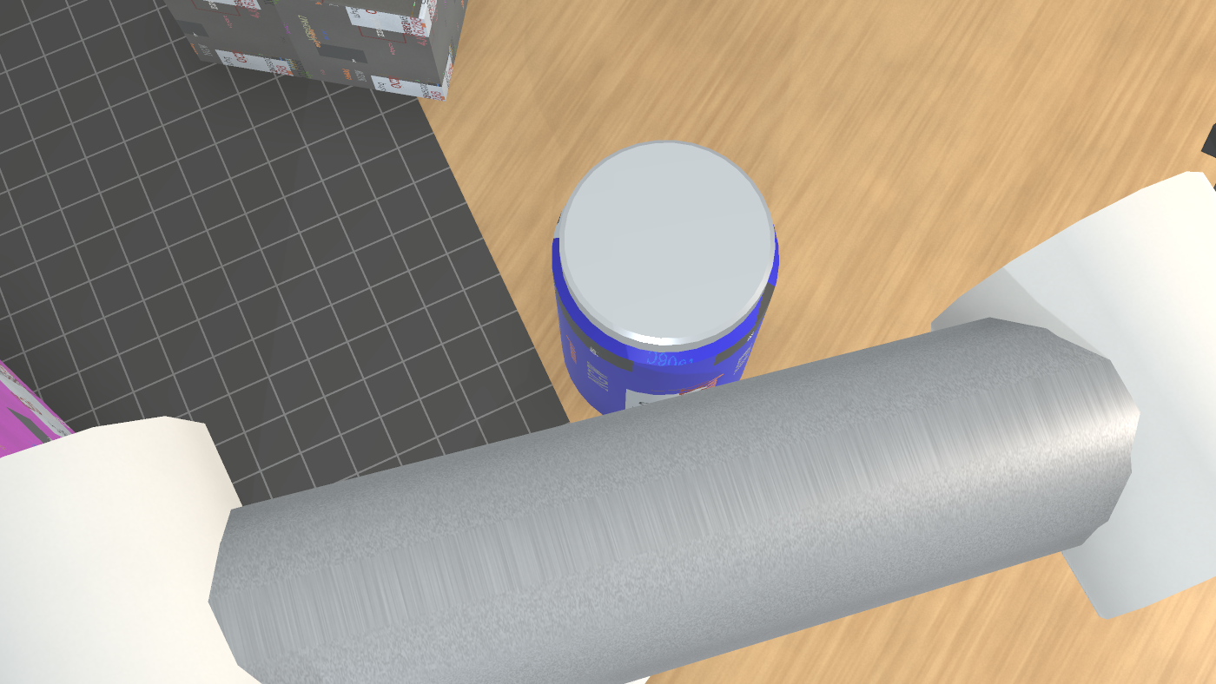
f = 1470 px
How far is the jar at (661,273) from where the picture was taken?
545 mm
Which has the larger distance to the camera, the point at (585,213) or the point at (886,157)?
the point at (886,157)
Would the point at (593,259) be more than 390 mm from the camera in this shot?
yes
Who is nearer to the camera, the point at (449,52) or the point at (679,385)?
the point at (679,385)
Compute the depth of the point at (1128,217) in camera coordinates.
333 mm
What is the distance between the camera and the point at (261,88)?
730 mm
Tell me the distance between the jar at (661,273) and the point at (261,88).
285 mm
Straight-line distance, the point at (886,157) to the point at (449,52)?
220 mm
